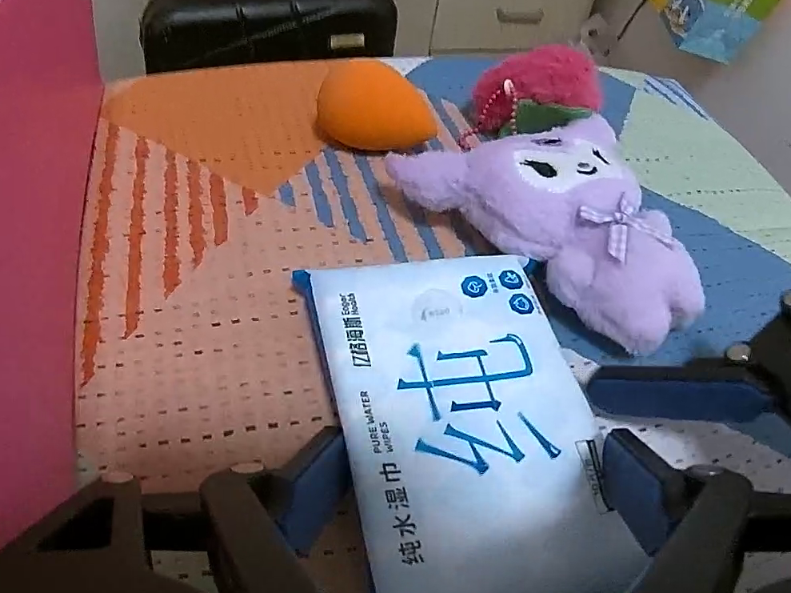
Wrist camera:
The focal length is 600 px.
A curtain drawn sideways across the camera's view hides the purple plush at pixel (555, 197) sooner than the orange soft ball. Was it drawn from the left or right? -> Right.
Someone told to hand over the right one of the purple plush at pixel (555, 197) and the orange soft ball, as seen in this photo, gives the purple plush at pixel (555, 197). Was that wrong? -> No.
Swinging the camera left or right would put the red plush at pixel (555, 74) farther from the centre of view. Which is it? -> Left.
